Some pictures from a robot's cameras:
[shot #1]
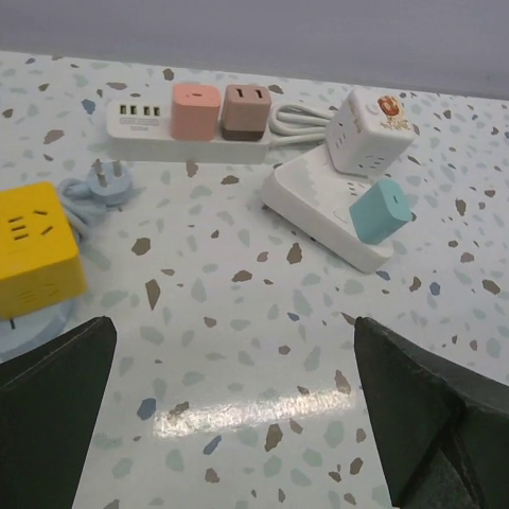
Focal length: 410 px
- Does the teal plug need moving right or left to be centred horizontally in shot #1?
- Left.
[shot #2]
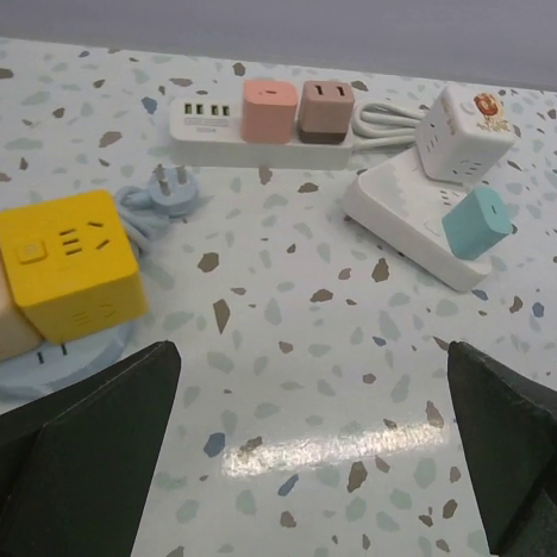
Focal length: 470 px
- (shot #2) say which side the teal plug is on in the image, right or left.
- Right.
